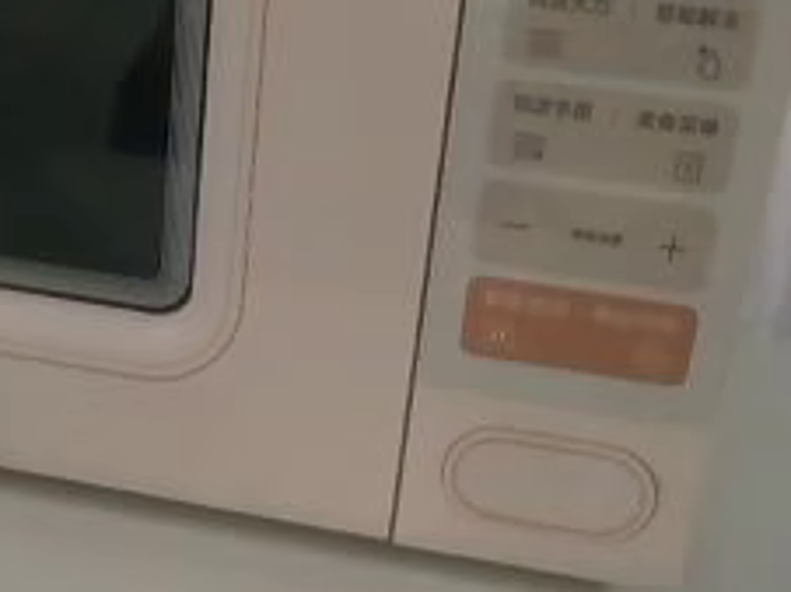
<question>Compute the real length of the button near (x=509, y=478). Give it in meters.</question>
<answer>0.055 metres or so.</answer>
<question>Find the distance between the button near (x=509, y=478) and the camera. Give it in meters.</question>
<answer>The camera is 0.375 metres from the button near (x=509, y=478).</answer>
